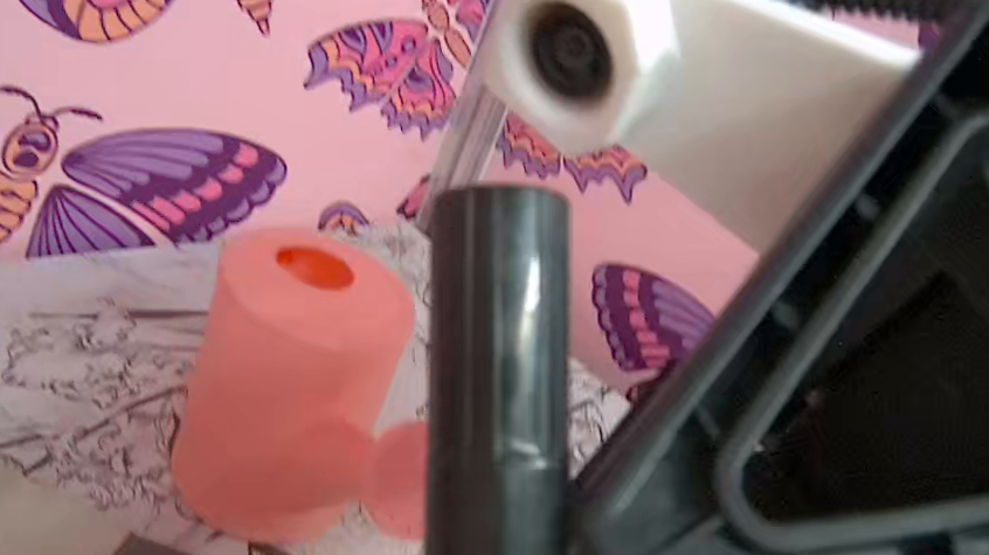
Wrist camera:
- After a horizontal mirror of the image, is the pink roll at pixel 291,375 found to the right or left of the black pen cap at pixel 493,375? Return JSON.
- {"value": "right"}
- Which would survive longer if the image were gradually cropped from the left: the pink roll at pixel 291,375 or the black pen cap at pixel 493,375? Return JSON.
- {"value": "the black pen cap"}
